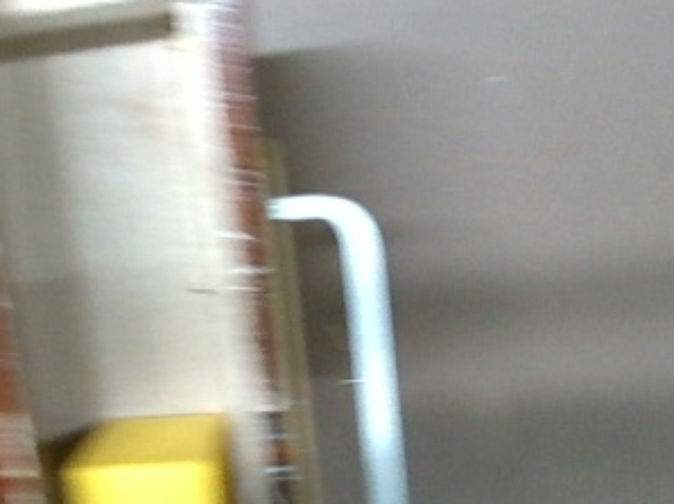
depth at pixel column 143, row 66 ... 29.9 centimetres
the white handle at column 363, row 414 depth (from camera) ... 46.7 centimetres
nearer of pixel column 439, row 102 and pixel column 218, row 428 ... pixel column 218, row 428
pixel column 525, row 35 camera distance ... 43.1 centimetres
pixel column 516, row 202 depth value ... 44.5 centimetres
